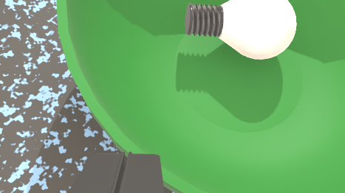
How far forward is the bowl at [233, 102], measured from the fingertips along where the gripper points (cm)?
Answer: 7.6cm
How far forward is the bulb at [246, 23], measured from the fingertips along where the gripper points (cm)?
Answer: 8.0cm
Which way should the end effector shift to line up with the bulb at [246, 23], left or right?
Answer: right
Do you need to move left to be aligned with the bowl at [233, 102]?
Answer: no
